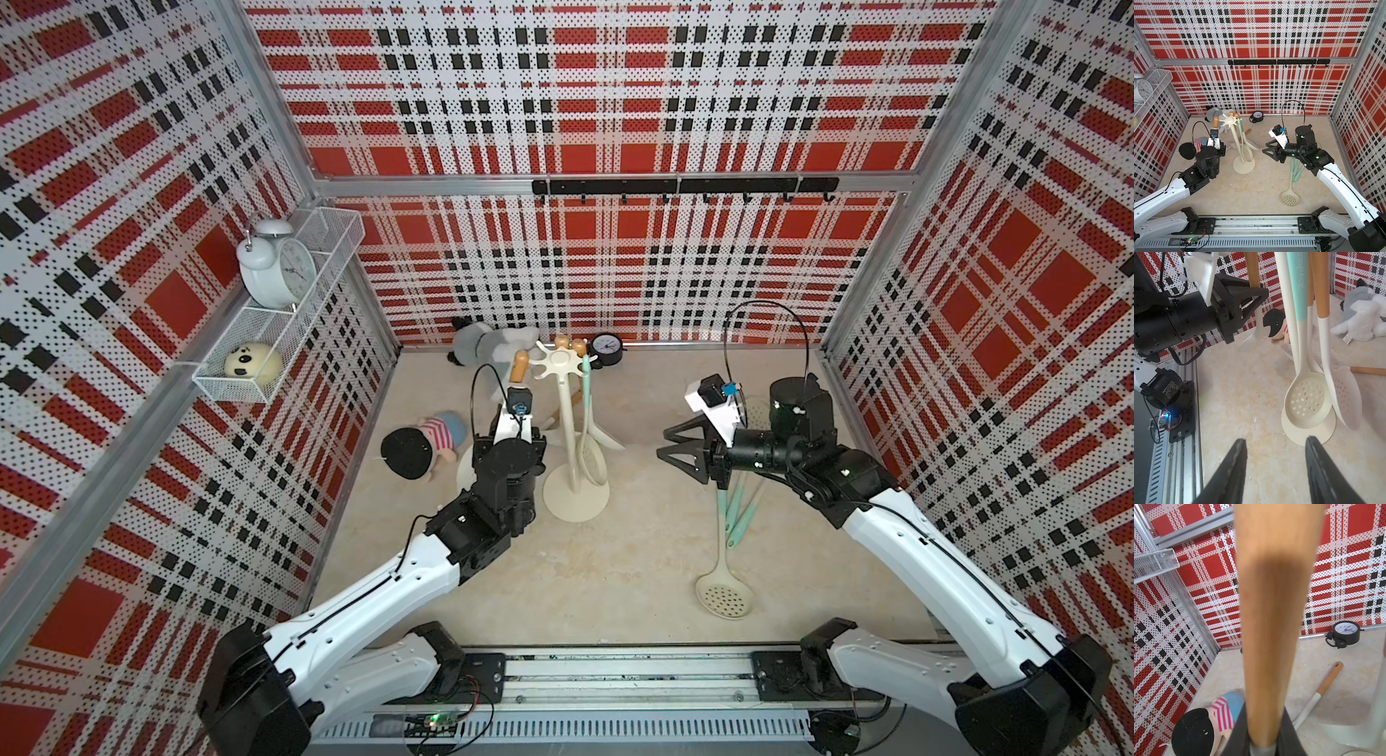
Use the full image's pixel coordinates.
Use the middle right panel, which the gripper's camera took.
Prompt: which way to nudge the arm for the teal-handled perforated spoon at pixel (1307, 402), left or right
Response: Right

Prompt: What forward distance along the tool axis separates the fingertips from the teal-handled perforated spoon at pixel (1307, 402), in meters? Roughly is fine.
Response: About 0.18m

